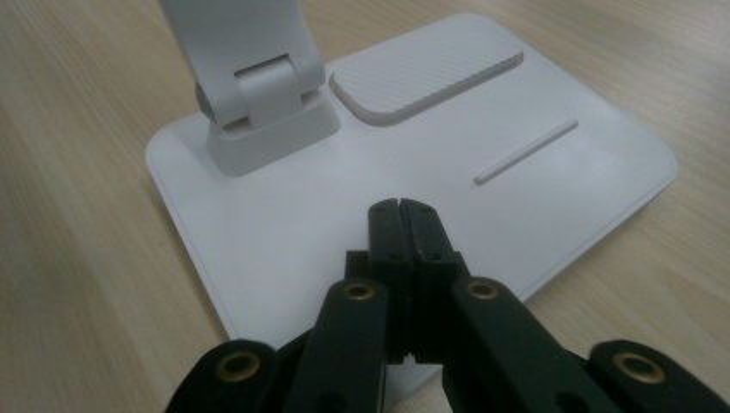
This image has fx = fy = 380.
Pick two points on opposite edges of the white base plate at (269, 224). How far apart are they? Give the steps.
True span ≈ 17.7 cm
Edge pixels: (186, 245), (658, 140)
Span in the image = √((658 − 186)² + (245 − 140)²) = 484 px
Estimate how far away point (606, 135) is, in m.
0.145
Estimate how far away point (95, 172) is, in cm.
14.8
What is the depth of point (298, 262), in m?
0.098
